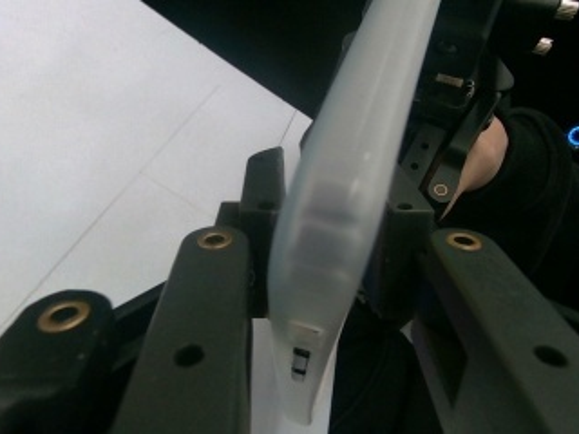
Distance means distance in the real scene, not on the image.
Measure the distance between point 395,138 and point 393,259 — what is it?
1.16 inches

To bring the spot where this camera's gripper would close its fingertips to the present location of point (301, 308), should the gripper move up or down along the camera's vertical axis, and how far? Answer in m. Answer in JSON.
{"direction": "down", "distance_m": 0.023}

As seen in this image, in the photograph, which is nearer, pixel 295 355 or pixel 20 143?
pixel 295 355

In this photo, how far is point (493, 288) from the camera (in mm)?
68

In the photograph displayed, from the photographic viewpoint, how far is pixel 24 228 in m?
0.232

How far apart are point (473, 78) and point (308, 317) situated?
13.0cm

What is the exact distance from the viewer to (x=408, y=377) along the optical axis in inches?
13.21

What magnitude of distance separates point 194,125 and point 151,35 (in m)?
0.139

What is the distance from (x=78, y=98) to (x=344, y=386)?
0.309 metres

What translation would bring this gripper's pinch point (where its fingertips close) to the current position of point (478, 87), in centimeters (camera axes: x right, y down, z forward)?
(7.3, -4.9, 5.4)

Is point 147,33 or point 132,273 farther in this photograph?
point 147,33

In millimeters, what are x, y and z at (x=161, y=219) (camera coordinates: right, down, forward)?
(-94, 2, 291)

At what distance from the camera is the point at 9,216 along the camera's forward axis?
23.1 cm

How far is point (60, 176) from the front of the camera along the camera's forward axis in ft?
0.873

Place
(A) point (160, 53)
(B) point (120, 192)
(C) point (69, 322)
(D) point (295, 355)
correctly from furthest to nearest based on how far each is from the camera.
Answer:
(A) point (160, 53) → (B) point (120, 192) → (D) point (295, 355) → (C) point (69, 322)

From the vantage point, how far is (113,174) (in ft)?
0.954

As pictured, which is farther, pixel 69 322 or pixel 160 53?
pixel 160 53

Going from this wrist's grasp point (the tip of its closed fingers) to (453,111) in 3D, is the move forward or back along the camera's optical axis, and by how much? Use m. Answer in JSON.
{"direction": "forward", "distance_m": 0.052}

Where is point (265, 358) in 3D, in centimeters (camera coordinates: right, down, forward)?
(-1.7, 9.7, 26.7)

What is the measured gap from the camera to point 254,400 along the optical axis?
0.245 metres

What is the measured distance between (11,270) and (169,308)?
20.1cm

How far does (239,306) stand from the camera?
0.065 m

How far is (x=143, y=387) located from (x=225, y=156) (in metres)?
0.339

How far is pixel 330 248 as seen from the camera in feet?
0.231

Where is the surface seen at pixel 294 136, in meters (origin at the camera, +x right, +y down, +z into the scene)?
(0.005, -0.096, 0.468)

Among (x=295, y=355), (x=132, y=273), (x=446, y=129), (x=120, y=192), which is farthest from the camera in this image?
(x=120, y=192)

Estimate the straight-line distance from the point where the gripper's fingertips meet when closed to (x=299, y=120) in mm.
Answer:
410
